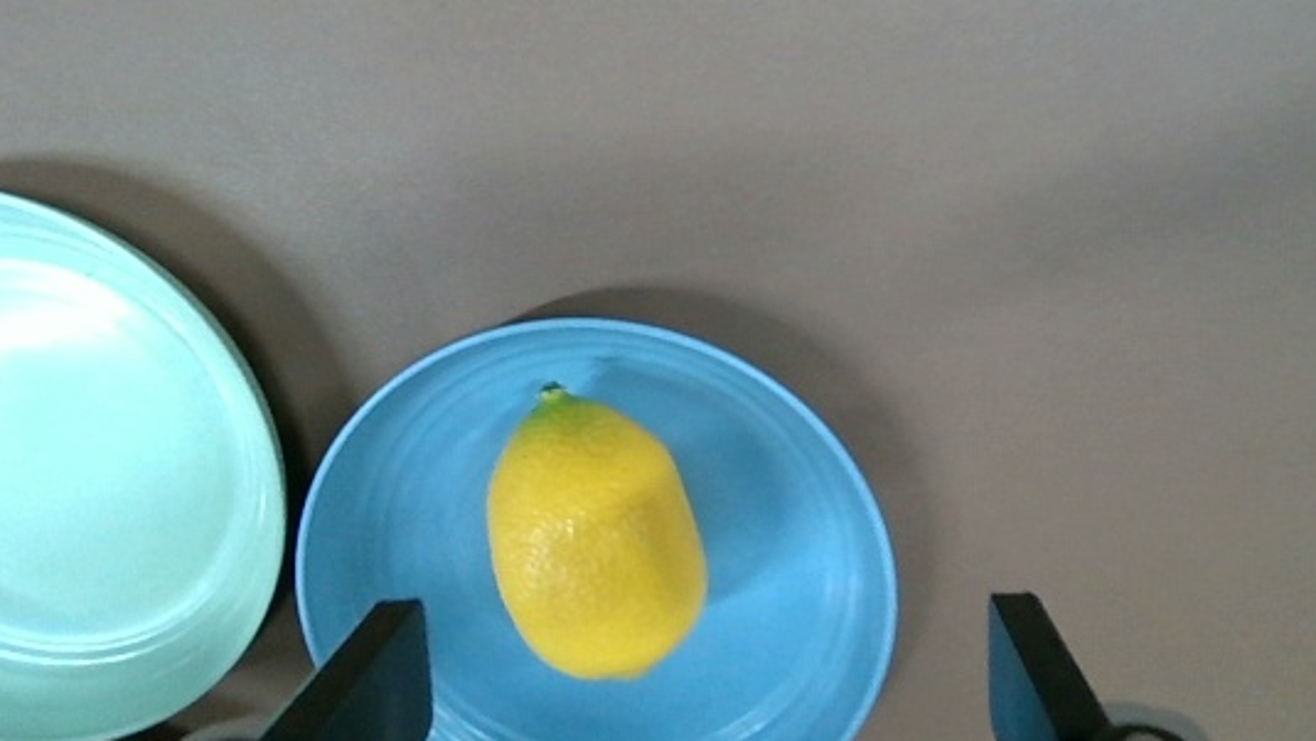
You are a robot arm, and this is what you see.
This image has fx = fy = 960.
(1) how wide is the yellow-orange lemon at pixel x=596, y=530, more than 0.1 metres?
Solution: No
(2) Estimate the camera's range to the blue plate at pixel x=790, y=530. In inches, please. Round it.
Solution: 13
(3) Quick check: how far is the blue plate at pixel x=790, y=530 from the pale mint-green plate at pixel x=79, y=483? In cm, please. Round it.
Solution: 24
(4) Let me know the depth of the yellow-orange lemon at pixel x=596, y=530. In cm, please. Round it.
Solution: 27
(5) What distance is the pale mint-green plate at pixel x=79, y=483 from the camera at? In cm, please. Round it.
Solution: 32
